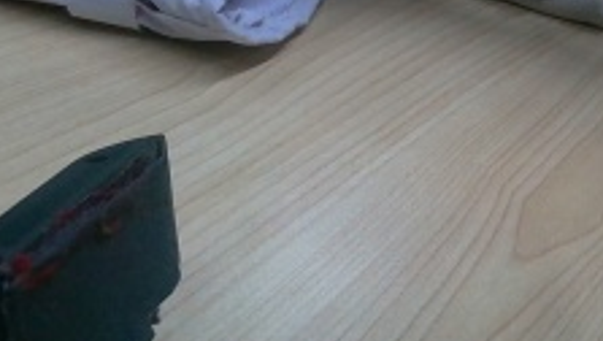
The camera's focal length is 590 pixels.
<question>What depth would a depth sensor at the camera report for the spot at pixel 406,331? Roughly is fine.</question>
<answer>6 inches.</answer>
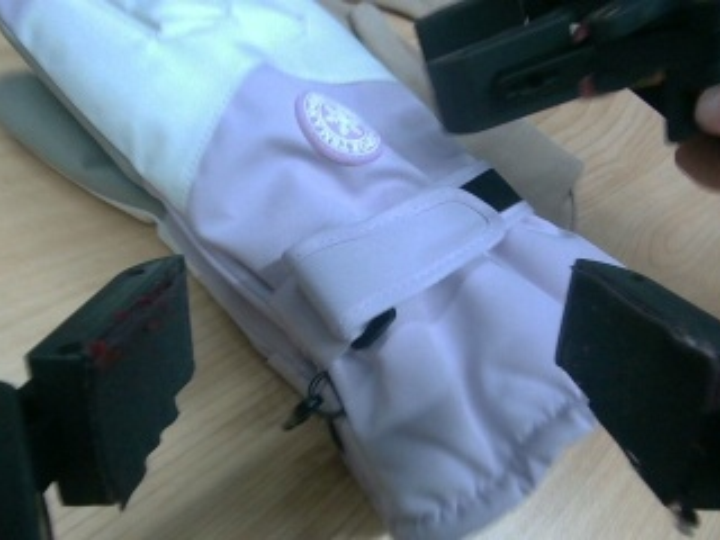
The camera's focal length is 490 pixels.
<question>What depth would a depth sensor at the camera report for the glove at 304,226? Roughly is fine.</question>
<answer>6 inches.</answer>
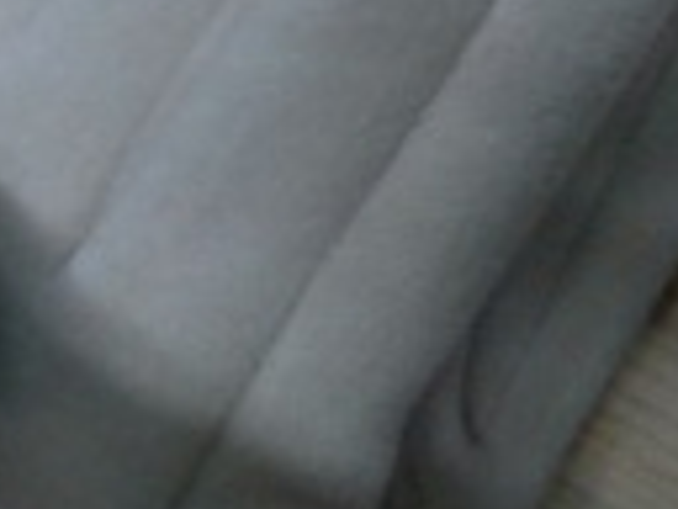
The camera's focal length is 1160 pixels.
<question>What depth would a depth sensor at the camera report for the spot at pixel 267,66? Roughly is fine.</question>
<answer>3 inches.</answer>
